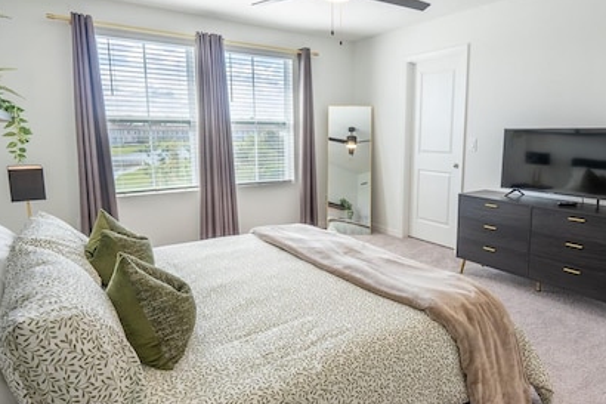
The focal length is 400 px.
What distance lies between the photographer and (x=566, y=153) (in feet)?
9.51

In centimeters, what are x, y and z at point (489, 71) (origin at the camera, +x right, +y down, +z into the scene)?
(185, -128, 371)

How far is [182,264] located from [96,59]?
2.47 metres

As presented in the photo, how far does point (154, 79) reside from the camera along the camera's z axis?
4237 mm

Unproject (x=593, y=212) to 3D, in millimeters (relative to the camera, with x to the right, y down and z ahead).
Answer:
(2085, 74, 2617)

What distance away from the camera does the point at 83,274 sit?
148 centimetres

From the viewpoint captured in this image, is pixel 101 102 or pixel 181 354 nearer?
pixel 181 354

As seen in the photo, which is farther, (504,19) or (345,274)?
(504,19)

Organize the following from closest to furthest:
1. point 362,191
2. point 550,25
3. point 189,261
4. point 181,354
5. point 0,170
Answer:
point 181,354 < point 189,261 < point 550,25 < point 0,170 < point 362,191

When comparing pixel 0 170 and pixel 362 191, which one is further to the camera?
pixel 362 191

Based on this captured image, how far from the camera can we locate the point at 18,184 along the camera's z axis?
3264mm

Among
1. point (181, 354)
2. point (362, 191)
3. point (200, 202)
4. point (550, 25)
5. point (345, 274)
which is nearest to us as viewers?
point (181, 354)

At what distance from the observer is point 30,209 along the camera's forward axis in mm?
3510

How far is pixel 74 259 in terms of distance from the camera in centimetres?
175

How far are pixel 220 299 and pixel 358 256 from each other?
0.82 m

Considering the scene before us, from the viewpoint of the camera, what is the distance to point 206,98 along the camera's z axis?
4316 millimetres

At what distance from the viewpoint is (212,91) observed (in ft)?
14.2

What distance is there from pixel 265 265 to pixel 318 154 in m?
3.08

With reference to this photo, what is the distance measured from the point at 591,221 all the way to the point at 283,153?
11.4 ft

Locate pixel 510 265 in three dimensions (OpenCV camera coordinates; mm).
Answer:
(1757, 534, 3159)

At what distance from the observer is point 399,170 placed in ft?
16.1

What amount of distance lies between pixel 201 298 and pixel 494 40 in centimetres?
350

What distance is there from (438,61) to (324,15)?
4.45 ft
